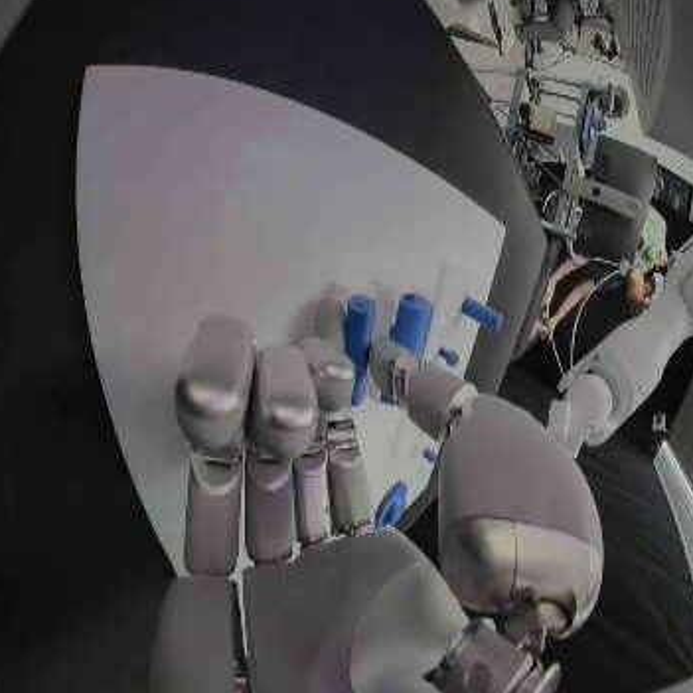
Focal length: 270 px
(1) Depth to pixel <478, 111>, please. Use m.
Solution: 0.184
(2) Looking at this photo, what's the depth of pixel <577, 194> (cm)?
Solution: 82.3
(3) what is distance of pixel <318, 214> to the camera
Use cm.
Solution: 12.9
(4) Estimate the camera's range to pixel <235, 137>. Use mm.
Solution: 92
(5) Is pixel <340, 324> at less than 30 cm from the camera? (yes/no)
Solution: Yes
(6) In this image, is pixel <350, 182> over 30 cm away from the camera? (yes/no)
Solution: No
